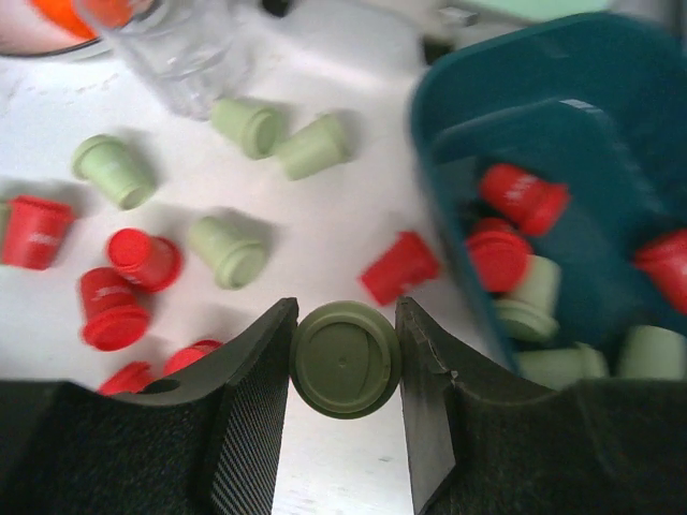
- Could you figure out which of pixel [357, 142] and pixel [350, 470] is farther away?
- Pixel [357, 142].
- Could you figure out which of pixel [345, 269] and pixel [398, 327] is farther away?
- Pixel [345, 269].
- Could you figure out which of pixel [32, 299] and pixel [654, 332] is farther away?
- Pixel [32, 299].
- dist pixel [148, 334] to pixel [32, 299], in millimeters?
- 82 mm.
